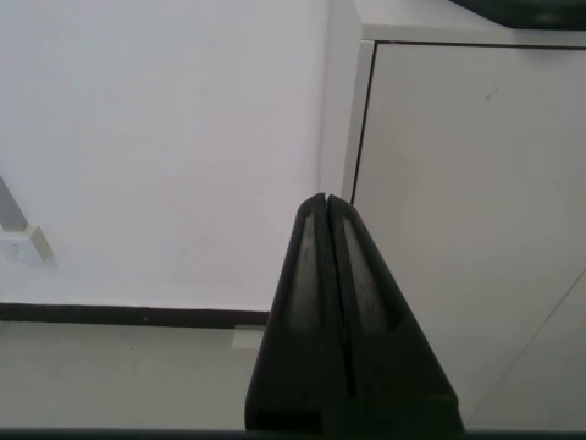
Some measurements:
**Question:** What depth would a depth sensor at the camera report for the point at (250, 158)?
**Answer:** Its depth is about 69 cm.

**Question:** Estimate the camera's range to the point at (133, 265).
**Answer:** It's 86 cm away.

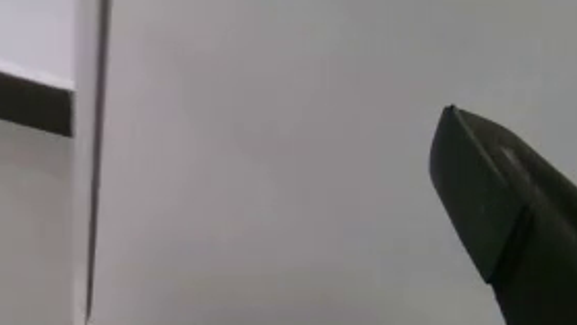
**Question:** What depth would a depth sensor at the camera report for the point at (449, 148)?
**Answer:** Its depth is about 13 cm.

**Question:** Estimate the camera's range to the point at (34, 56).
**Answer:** It's 68 cm away.

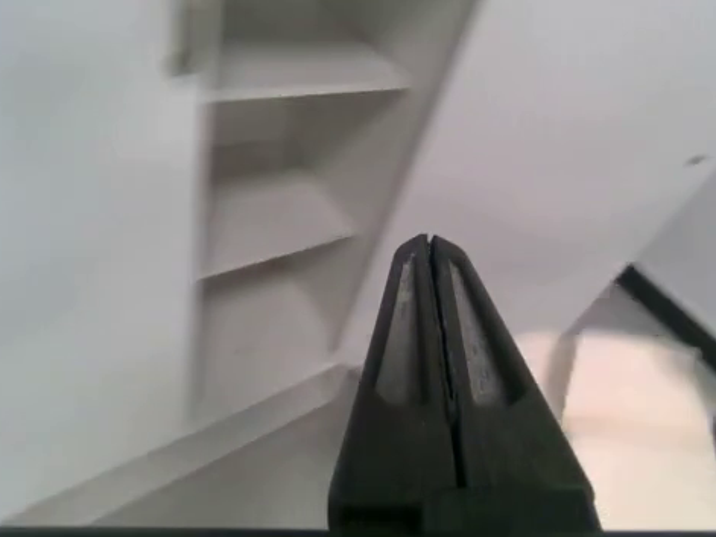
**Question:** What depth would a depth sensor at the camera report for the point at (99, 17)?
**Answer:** Its depth is about 28 cm.

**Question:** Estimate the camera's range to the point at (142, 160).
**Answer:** It's 34 cm away.

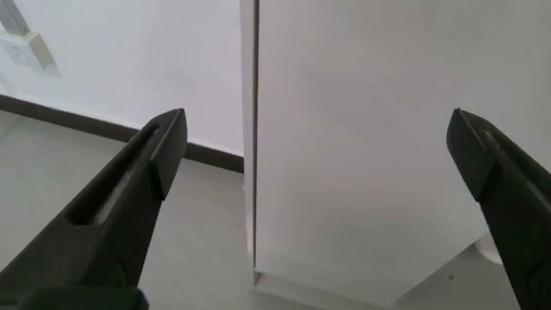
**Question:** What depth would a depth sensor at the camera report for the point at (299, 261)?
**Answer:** Its depth is about 60 cm.

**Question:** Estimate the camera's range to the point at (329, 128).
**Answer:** It's 31 cm away.

